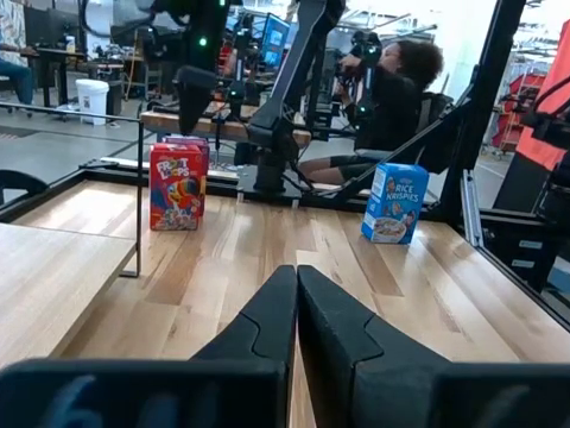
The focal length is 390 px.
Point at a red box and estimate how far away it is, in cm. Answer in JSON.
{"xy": [176, 161], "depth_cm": 54.8}
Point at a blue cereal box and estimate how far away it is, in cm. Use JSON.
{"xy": [400, 180], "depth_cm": 59.5}
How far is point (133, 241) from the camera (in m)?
0.44
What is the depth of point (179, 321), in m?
0.39
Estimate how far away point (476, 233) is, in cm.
67.9
